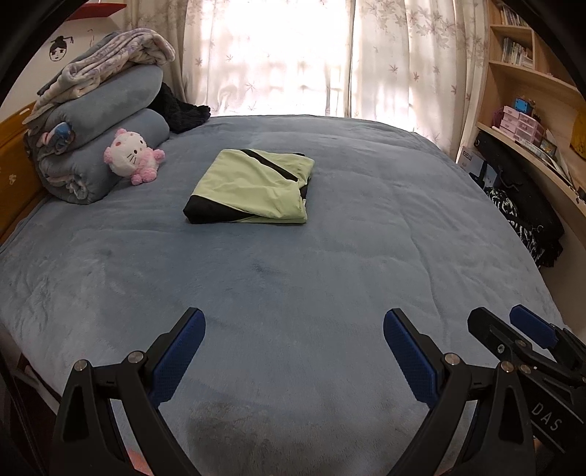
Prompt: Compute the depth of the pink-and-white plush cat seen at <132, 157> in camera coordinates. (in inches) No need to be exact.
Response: ~21 in

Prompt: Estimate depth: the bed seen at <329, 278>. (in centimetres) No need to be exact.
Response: ~37 cm

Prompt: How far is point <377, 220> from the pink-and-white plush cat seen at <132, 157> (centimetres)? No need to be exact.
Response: ~74 cm

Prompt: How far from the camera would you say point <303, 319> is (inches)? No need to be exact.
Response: ~12 in

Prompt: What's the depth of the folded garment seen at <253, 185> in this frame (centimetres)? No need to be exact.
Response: ~52 cm

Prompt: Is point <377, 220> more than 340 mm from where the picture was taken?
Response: Yes

